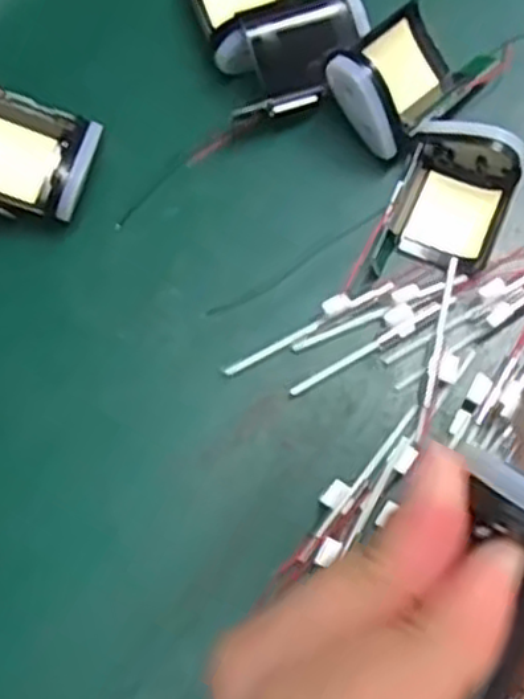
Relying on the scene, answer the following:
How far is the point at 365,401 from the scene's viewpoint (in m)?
0.290

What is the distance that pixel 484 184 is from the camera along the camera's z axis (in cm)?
30.1

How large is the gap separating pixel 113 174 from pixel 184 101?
3.5 centimetres

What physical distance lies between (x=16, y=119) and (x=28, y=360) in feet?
0.263

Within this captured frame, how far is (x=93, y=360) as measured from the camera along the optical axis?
0.981 ft

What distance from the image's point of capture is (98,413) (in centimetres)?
29.5

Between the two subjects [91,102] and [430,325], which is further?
[91,102]

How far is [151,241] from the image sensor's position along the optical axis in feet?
1.014

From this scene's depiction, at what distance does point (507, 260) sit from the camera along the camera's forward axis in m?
0.297

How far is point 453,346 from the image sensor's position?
29.1cm

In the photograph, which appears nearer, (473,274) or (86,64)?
(473,274)

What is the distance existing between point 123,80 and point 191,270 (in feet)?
0.244

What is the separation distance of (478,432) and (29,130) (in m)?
0.175

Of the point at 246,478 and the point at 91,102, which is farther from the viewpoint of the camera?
the point at 91,102

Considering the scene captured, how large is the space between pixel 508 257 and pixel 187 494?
12.7cm

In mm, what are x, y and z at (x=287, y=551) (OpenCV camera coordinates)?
(8, 60, 279)

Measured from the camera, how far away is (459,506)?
0.131 m

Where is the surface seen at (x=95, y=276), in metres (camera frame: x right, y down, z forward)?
(-0.053, -0.024, 0.306)

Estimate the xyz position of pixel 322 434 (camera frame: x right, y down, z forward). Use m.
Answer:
(0.019, 0.026, 0.289)

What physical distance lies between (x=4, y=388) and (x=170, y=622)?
8.9 cm

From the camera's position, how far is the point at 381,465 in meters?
0.283
